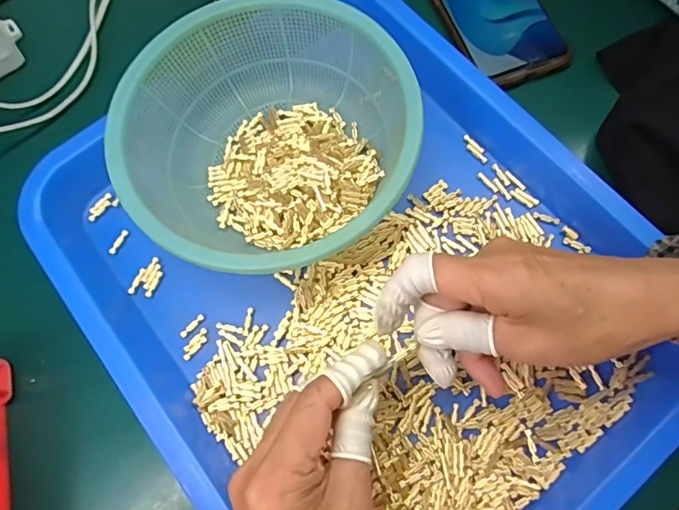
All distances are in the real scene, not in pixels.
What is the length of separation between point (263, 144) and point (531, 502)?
0.287 meters

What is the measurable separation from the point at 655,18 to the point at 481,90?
0.175 metres

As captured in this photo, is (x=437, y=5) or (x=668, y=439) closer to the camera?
(x=668, y=439)

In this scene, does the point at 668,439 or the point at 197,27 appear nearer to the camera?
the point at 668,439

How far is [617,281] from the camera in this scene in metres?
0.199

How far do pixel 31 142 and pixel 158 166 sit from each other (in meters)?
0.138

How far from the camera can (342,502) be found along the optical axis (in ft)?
0.661

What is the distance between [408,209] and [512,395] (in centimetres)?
13.8

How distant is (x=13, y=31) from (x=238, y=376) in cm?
35.6

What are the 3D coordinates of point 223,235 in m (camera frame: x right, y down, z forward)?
(-0.077, -0.013, 0.332)

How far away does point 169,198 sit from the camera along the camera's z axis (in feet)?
1.091

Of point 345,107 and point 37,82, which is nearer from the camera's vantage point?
point 345,107

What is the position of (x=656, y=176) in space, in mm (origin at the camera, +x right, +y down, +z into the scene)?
(210, -52, 300)

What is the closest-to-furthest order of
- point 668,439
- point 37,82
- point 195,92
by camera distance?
point 668,439, point 195,92, point 37,82

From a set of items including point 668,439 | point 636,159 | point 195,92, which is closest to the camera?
point 668,439

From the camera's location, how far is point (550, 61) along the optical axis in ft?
1.140

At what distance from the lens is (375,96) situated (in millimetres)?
337

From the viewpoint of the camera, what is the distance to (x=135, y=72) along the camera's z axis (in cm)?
31.7

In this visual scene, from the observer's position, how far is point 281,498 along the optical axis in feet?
0.614

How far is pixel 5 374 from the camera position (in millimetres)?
329

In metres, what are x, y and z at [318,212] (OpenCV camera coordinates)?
(-0.012, -0.028, 0.317)

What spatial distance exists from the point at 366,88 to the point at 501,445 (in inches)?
9.86

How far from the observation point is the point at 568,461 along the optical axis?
0.267 meters
